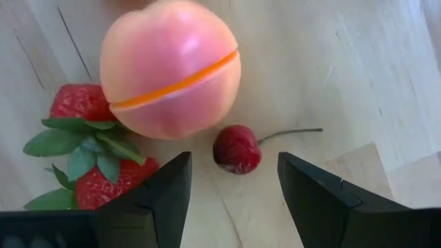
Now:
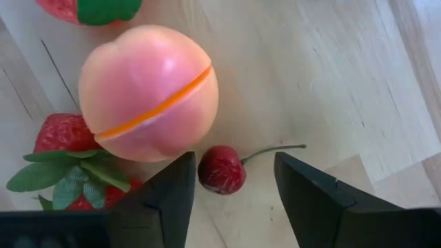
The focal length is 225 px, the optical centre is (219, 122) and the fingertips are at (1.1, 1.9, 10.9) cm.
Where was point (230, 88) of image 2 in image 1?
[251, 69]
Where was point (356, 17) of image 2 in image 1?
[383, 2]
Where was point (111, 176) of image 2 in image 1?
[127, 149]
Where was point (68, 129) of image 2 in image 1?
[85, 97]
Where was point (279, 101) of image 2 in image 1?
[298, 84]
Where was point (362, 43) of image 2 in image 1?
[385, 30]
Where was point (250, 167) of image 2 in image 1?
[265, 148]
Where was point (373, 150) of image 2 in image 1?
[388, 139]
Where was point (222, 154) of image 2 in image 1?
[239, 134]
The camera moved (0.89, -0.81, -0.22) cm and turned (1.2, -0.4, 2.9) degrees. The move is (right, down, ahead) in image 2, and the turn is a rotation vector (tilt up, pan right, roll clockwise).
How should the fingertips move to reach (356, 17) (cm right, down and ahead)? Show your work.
In image 1: (383, 2)
Lens distortion: small
Without the rotation = (383, 2) rotated by (-1.2, 0.4, -2.9) degrees = (377, -1)
Shift in x = 377 - 356 = 21 px
Pixels from centre = 377 - 219 = 158 px
Depth = (focal length * move right - pixels from centre * move ahead) / shift = (225 * 0.89 - 158 * (-0.22)) / 21 = (200.25 - (-34.76)) / 21 = 235.01 / 21 = 11.2 cm
Right of the camera = (x - centre x) * depth / focal length = (356 - 219) * 11.2 / 225 = 6.8 cm
Down from the camera = (y - centre y) * depth / focal length = (17 - 122) * 11.2 / 225 = -5.2 cm
Offset = (right, down, depth) - fingertips = (6.8, -5.2, 11.2) - (1.1, 1.9, 10.9) = (5.7, -7.1, 0.3) cm
Between the fingers? no
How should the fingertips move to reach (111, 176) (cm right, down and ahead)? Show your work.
In image 1: (127, 149)
Lens distortion: small
Without the rotation = (127, 149) rotated by (-1.2, 0.4, -2.9) degrees = (130, 158)
Shift in x = 130 - 111 = 19 px
Pixels from centre = 130 - 219 = -89 px
Depth = (focal length * move right - pixels from centre * move ahead) / shift = (225 * 0.89 - (-89) * (-0.22)) / 19 = (200.25 - 19.58) / 19 = 180.67 / 19 = 9.5 cm
Right of the camera = (x - centre x) * depth / focal length = (111 - 219) * 9.5 / 225 = -4.6 cm
Down from the camera = (y - centre y) * depth / focal length = (176 - 122) * 9.5 / 225 = 2.3 cm
Offset = (right, down, depth) - fingertips = (-4.6, 2.3, 9.5) - (1.1, 1.9, 10.9) = (-5.7, 0.4, -1.4) cm
Between the fingers? no
